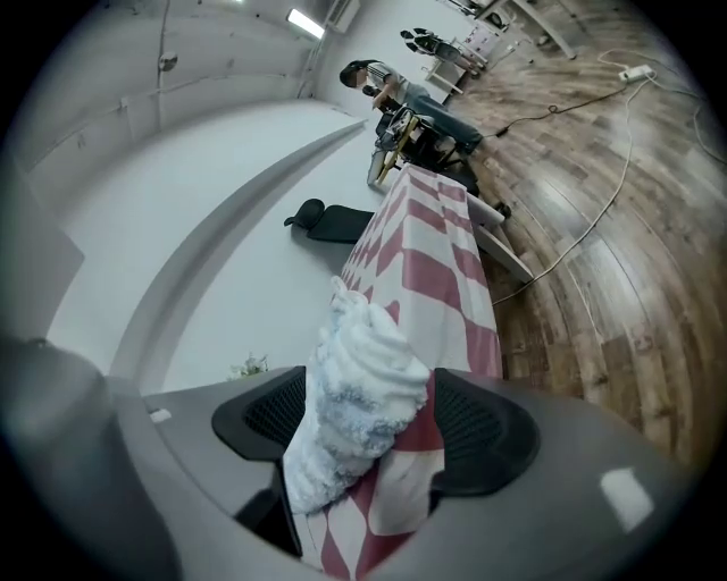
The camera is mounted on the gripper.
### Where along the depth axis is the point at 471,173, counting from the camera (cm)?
Looks like 126.4 centimeters.

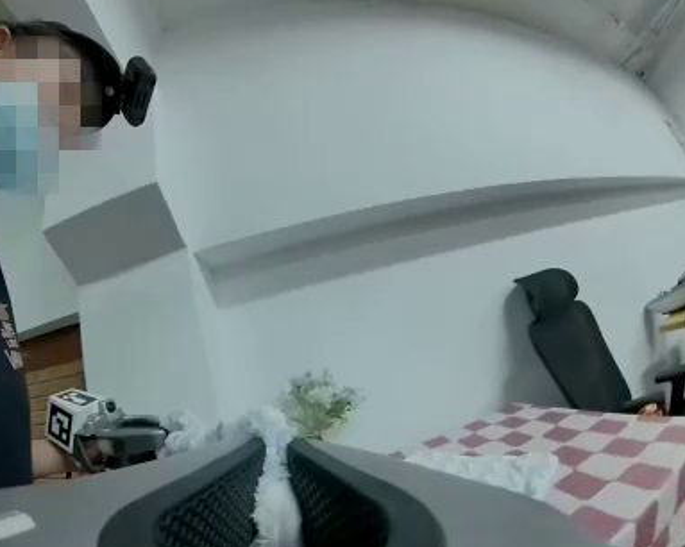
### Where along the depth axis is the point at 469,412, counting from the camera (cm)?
Looks like 83.8 centimeters.

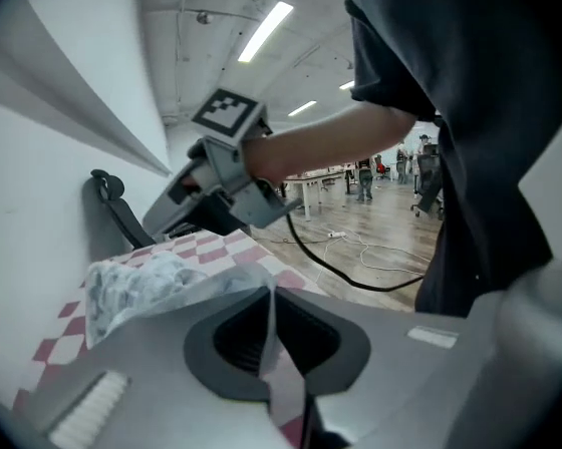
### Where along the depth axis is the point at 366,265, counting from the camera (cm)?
Looks like 136.0 centimeters.

